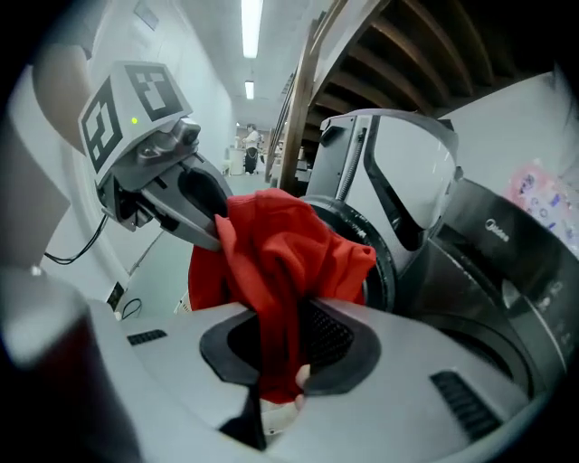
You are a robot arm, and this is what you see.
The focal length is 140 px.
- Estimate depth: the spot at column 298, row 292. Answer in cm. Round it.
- It's roughly 10 cm from the lens.
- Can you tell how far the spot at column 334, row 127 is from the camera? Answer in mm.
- Roughly 534 mm from the viewpoint.
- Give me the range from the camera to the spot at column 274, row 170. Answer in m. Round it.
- It's roughly 1.67 m from the lens.
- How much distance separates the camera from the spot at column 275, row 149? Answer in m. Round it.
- Somewhere near 2.59 m.
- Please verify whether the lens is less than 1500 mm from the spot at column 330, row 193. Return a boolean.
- true
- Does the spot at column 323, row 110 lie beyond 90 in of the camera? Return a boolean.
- false
